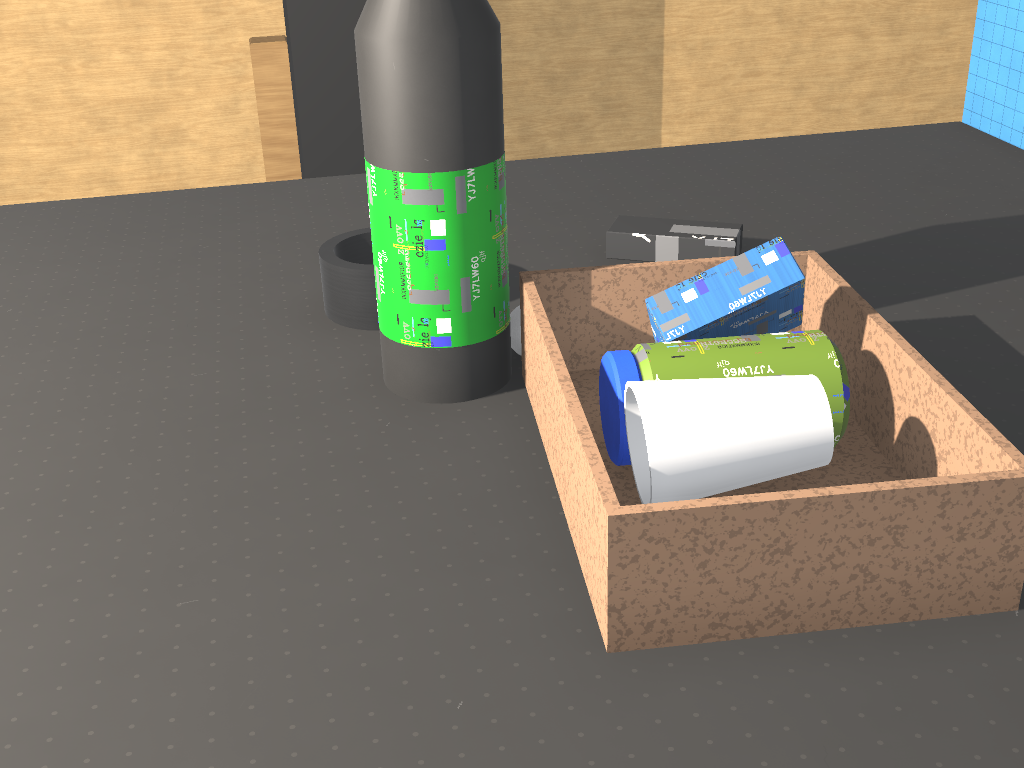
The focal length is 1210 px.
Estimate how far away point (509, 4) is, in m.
3.07
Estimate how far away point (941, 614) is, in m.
0.58
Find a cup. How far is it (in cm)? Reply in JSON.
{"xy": [724, 433], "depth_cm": 60.4}
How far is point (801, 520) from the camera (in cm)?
54.3
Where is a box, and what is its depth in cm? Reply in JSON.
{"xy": [733, 298], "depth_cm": 69.5}
